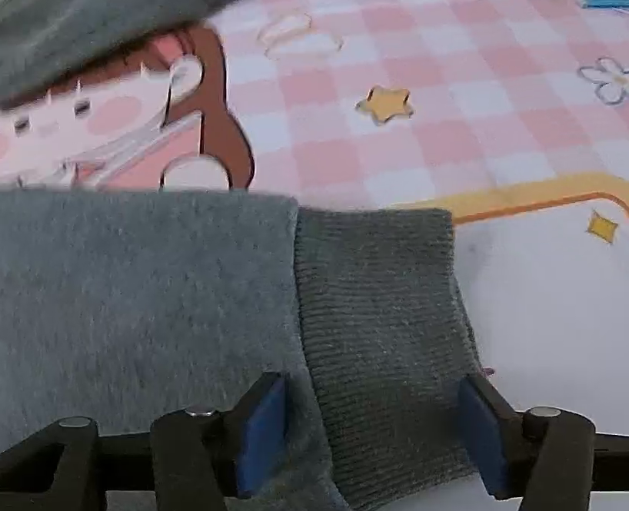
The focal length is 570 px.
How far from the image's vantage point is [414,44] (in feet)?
0.933

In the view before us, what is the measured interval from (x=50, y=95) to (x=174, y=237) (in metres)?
0.177

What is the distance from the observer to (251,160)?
24.3 centimetres

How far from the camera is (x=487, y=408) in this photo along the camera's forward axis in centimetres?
10.5

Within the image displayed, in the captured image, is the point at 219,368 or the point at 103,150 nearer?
the point at 219,368

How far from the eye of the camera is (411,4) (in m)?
0.311

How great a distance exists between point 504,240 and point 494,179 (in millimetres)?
32

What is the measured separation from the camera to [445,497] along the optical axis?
0.141m

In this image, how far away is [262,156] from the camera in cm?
24.3

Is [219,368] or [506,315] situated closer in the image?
[219,368]

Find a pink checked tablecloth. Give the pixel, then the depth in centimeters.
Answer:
[545, 60], 27.2 centimeters

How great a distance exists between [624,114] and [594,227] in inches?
3.17

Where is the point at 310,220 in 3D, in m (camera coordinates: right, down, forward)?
(-0.001, -0.010, 0.170)

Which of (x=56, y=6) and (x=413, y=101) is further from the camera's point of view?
(x=56, y=6)

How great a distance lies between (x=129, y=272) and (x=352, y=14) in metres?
0.212

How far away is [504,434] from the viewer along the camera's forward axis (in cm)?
9.2

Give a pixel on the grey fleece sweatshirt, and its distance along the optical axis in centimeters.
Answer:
(28,291), 16.8 centimeters

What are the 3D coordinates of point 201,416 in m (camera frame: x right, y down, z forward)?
(-0.020, 0.028, 0.095)

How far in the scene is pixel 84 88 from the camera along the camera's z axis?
28.8 centimetres
